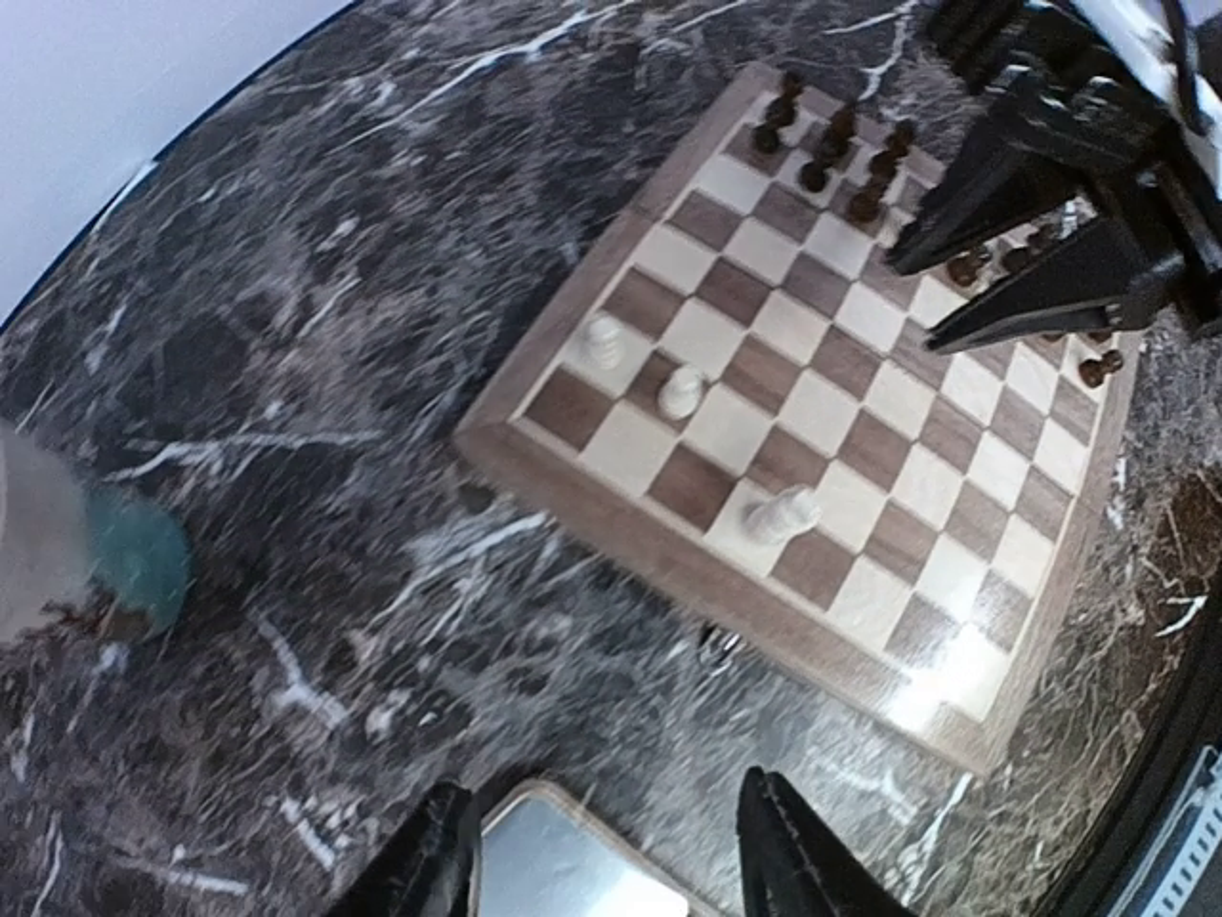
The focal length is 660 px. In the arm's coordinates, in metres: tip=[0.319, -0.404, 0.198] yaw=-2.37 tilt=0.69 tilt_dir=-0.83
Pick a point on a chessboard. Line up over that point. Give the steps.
Chessboard: at (957, 469)
Spot straight below the gripper: (595, 702)
Gap right in the picture ≈ 0.167 m
Gap up in the picture ≈ 0.094 m
Picture right, in the arm's axes = (cos(yaw), sin(yaw)) = (cos(-2.37), sin(-2.37)) = (-0.717, -0.697)
Picture up, in the arm's axes = (-sin(yaw), cos(yaw)) = (0.697, -0.717)
Move = gap right * picture right + gap up * picture up = 0.167 * (-0.717, -0.697) + 0.094 * (0.697, -0.717) = (-0.054, -0.184) m
Target = tip + move = (0.319, -0.404) + (-0.054, -0.184) = (0.265, -0.588) m
Length of the move = sqrt((-0.054)^2 + (-0.184)^2) = 0.192 m
Already lined up (within 0.02 m)? 0.192 >= 0.02, so no
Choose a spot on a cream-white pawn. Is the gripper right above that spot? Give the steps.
Cream-white pawn: at (791, 514)
Spot straight below the gripper: (595, 702)
Gap right in the picture ≈ 0.080 m
Gap up in the picture ≈ 0.075 m
Picture right, in the arm's axes = (cos(yaw), sin(yaw)) = (cos(-2.37), sin(-2.37)) = (-0.717, -0.697)
Picture up, in the arm's axes = (-sin(yaw), cos(yaw)) = (0.697, -0.717)
Move = gap right * picture right + gap up * picture up = 0.080 * (-0.717, -0.697) + 0.075 * (0.697, -0.717) = (-0.005, -0.110) m
Target = tip + move = (0.319, -0.404) + (-0.005, -0.110) = (0.314, -0.514) m
Length of the move = sqrt((-0.005)^2 + (-0.110)^2) = 0.110 m
Lined up (within 0.02 m)? 0.110 >= 0.02, so no
